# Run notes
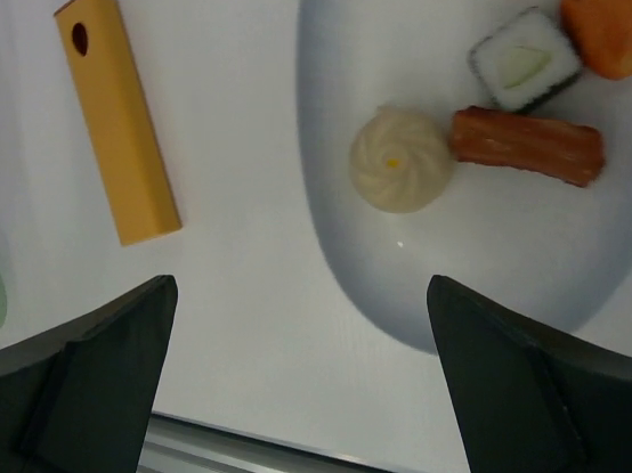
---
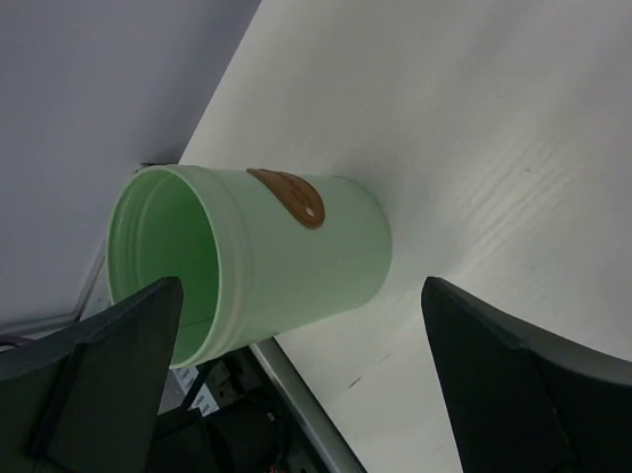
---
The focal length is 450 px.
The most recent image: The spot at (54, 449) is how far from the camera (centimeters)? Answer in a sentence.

The spot at (54, 449) is at a depth of 7.3 centimeters.

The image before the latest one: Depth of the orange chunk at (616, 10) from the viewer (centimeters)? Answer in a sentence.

From the lens, the orange chunk at (616, 10) is about 19.5 centimeters away.

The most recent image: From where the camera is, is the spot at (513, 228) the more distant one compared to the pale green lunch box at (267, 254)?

yes

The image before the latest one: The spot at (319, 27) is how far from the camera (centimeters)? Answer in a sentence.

The spot at (319, 27) sits 26.5 centimeters from the camera.

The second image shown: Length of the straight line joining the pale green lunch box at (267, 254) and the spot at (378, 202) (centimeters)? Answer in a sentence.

The 3D distance between the pale green lunch box at (267, 254) and the spot at (378, 202) comes to 12.2 centimeters.

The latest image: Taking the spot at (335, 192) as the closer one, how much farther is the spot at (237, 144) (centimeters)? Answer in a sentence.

The distance from the camera to the spot at (237, 144) exceeds that to the spot at (335, 192) by 10.5 centimeters.

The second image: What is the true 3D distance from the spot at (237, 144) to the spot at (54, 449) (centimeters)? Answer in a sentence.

The spot at (237, 144) and the spot at (54, 449) are 35.4 centimeters apart.

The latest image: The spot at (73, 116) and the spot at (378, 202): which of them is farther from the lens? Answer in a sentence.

Comparing how far the spot at (73, 116) and the spot at (378, 202) are from the camera, the farther is the spot at (73, 116).

